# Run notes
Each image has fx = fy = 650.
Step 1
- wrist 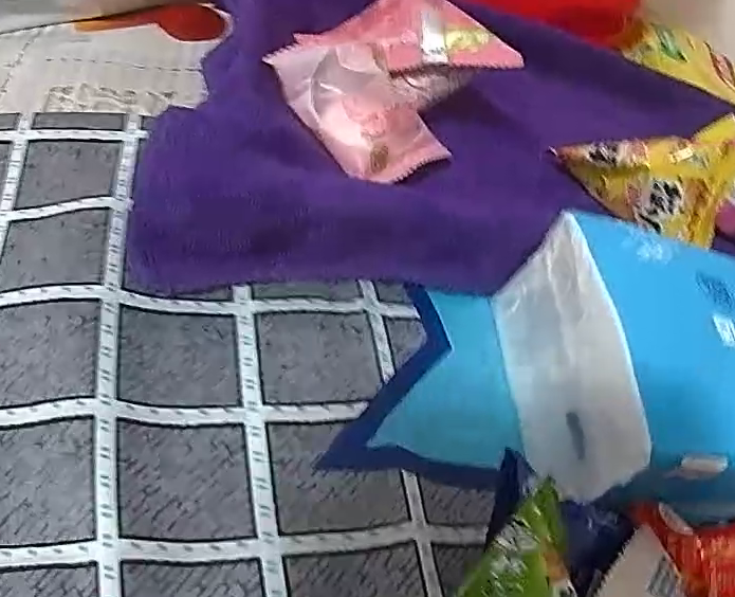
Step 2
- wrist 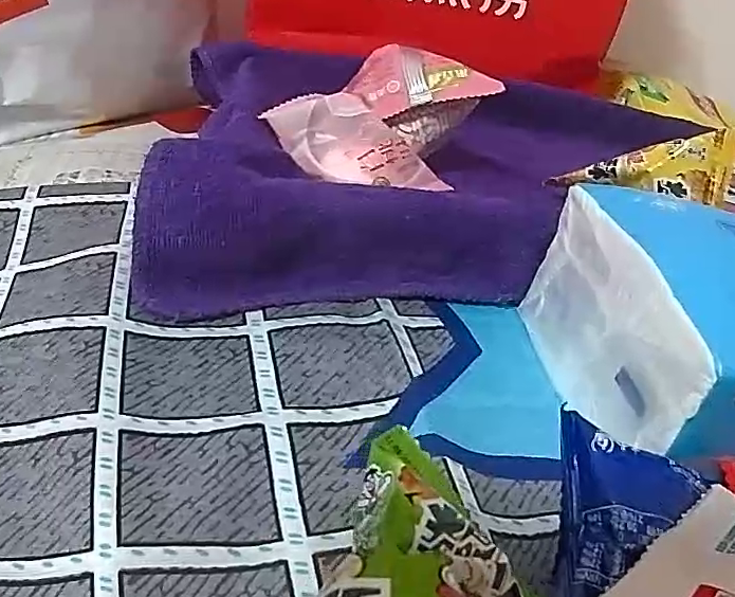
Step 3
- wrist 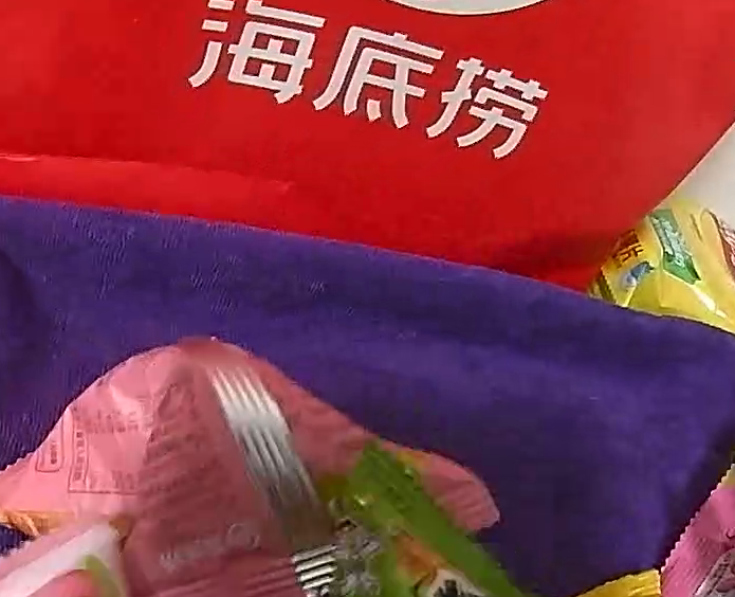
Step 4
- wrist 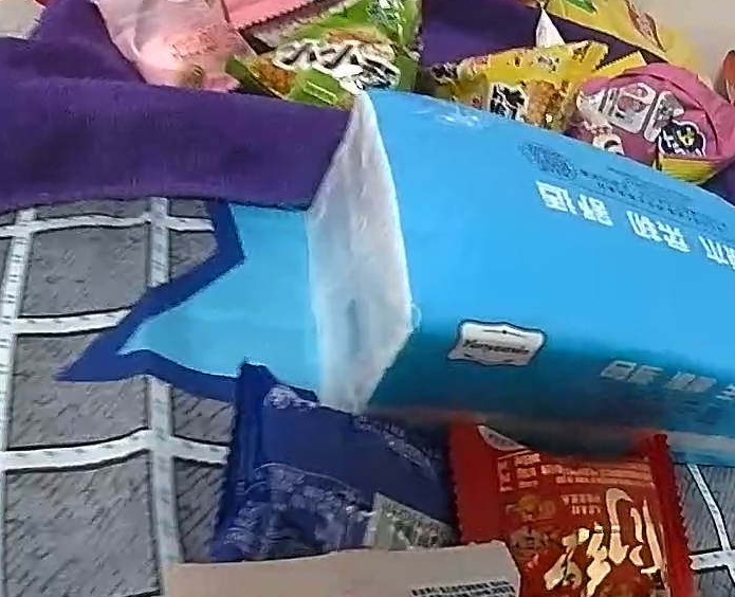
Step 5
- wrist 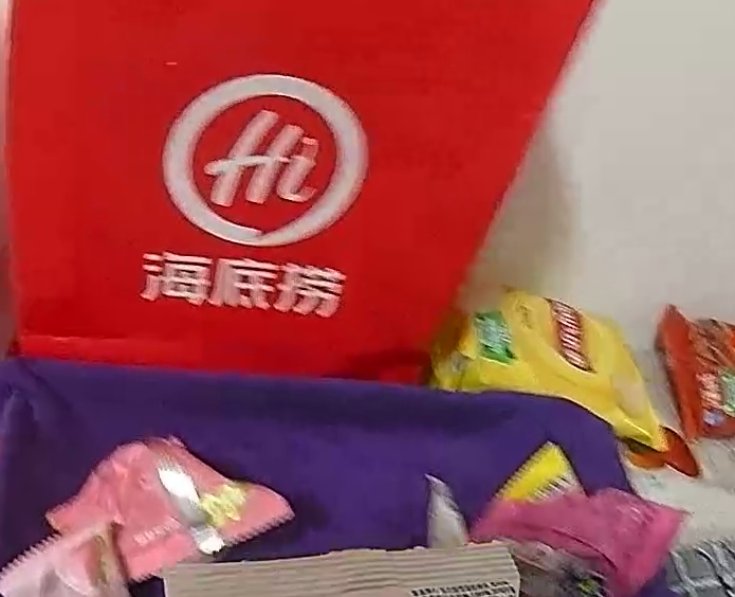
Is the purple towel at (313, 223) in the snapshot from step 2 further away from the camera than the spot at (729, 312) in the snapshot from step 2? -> yes
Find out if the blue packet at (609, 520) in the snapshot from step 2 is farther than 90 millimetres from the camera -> yes
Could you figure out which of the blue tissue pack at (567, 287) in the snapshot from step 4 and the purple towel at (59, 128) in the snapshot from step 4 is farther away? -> the purple towel
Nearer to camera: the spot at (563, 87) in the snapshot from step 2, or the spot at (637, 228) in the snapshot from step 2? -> the spot at (637, 228) in the snapshot from step 2
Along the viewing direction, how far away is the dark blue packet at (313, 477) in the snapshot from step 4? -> 129 millimetres
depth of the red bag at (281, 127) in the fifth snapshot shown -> 272 millimetres
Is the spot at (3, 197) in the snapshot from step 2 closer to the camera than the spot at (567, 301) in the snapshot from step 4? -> no
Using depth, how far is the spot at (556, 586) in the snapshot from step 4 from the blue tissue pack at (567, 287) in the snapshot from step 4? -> 67 millimetres
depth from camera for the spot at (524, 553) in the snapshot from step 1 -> 128 millimetres
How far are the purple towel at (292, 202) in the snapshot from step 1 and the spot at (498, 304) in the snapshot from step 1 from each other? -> 85 millimetres
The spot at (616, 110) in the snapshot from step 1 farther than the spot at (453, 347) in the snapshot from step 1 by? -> 173 millimetres
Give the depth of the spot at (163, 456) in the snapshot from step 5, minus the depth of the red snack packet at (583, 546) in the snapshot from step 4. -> 120 millimetres
